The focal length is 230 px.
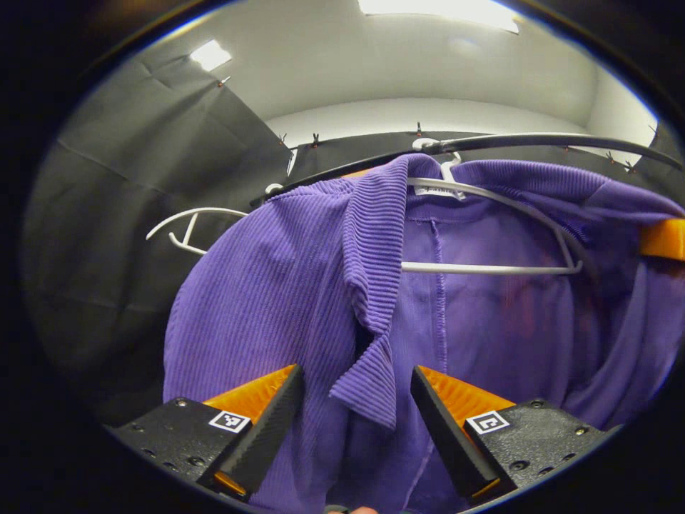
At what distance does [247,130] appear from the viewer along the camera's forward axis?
2.552 feet

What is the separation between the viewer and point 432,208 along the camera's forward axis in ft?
0.651

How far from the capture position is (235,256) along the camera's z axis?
5.83 inches

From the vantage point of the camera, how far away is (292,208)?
0.532ft

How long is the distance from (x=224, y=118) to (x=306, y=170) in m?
0.499

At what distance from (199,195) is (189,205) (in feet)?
0.194

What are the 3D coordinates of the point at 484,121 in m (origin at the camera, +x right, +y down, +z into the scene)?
(1.114, -1.259, 1.262)

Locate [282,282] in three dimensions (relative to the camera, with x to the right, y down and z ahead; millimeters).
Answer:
(-40, 19, 147)

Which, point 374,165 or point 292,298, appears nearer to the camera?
point 292,298

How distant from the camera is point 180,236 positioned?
1.924ft

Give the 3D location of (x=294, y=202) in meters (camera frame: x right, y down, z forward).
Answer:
(-0.036, -0.046, 0.163)

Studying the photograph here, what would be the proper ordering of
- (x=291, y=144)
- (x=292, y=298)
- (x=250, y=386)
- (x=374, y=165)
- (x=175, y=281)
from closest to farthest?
1. (x=250, y=386)
2. (x=292, y=298)
3. (x=374, y=165)
4. (x=175, y=281)
5. (x=291, y=144)

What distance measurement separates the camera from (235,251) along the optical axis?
15.0 centimetres

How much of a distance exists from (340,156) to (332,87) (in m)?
1.256

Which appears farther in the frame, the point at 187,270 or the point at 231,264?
the point at 187,270

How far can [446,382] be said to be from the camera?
0.104m

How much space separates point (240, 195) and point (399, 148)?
704 millimetres

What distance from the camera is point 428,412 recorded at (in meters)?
0.090

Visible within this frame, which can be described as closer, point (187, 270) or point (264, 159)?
point (187, 270)

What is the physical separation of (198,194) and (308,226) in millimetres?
706

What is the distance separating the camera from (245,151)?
801 millimetres

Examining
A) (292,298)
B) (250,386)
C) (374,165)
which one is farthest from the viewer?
(374,165)

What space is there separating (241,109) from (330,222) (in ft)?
3.201
